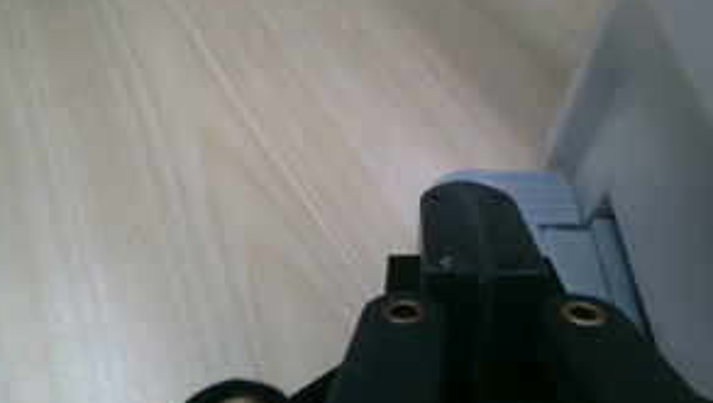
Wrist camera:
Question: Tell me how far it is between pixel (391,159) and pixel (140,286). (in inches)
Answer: 3

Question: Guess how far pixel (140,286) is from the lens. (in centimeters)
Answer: 13

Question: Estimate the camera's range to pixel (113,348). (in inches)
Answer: 5

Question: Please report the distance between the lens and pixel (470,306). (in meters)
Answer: 0.07

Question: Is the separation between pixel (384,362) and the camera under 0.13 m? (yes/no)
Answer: Yes.

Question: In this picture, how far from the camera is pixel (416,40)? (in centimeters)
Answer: 20

